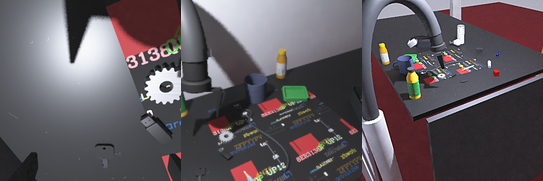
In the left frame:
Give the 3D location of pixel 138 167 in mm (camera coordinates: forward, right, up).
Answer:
(306, 67, -107)

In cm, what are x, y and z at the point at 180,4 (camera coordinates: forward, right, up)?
(19.4, 7.9, 7.6)

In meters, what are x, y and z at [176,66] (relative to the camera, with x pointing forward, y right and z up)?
(0.224, 0.087, 0.025)

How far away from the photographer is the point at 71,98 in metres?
0.256

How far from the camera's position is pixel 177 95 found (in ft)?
0.759

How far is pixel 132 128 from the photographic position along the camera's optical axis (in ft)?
0.891

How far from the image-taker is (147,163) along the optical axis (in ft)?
0.987

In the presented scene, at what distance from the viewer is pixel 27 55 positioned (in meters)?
0.233

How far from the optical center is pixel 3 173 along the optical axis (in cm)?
53.9

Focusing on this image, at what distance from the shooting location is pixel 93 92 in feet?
0.820

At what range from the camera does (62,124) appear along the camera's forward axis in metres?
0.277

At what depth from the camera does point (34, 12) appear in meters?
0.209
